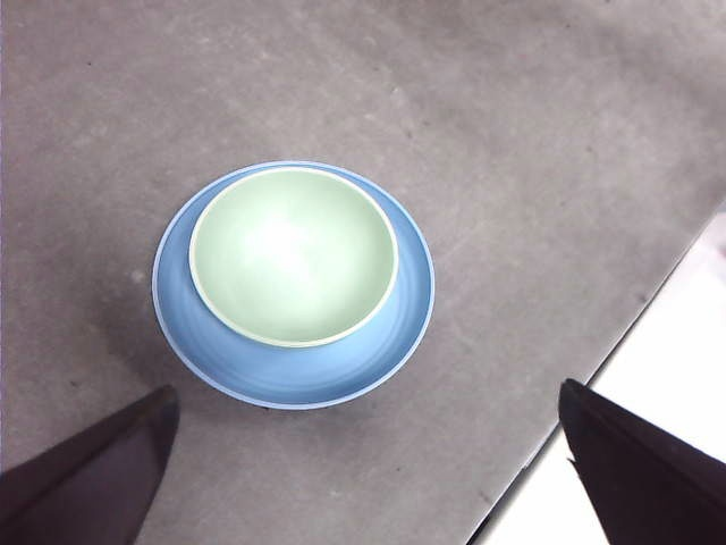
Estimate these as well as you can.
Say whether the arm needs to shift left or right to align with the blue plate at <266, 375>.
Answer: left
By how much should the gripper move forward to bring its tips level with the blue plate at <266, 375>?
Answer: 19.9 centimeters
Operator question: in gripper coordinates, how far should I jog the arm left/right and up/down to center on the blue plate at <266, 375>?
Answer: left by 7.3 centimeters / down by 11.7 centimeters
